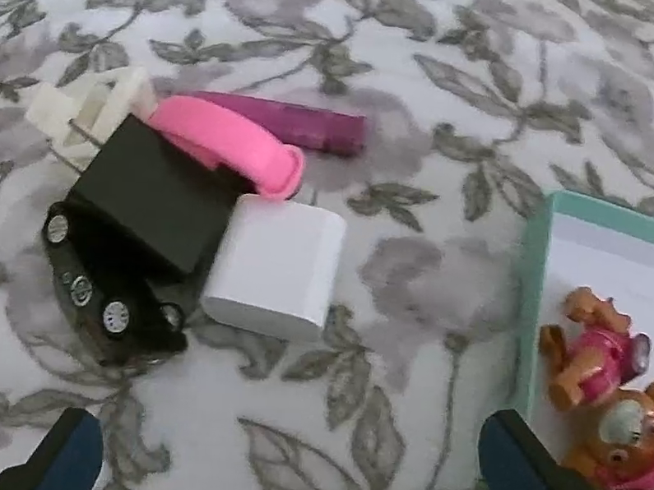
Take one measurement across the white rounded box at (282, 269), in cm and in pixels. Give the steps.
Actual size ≈ 4.1 cm
Edges: (217, 252), (334, 283)
Size in the image = sqrt((334 - 217)^2 + (283 - 252)^2) = 121 px
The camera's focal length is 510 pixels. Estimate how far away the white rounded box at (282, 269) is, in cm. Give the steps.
Distance = focal length * actual size / size in the image = 510 * 4.1 / 121 = 17.3 cm
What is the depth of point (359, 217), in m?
0.21
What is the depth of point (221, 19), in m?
0.26
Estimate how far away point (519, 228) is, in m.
0.20
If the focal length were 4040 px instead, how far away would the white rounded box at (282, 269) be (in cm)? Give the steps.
Distance = focal length * actual size / size in the image = 4040 * 4.1 / 121 = 136.9 cm
